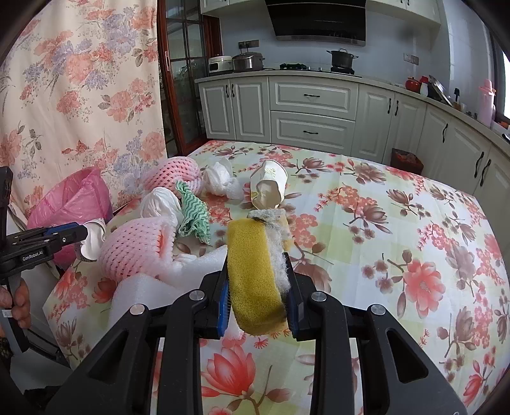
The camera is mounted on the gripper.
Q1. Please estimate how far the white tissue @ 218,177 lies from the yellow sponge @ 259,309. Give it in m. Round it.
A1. Roughly 0.25 m.

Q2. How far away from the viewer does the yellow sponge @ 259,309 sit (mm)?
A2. Roughly 82 mm.

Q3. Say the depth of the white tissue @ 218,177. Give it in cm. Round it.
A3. Roughly 31 cm.

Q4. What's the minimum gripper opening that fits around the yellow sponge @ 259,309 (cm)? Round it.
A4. Roughly 2 cm.

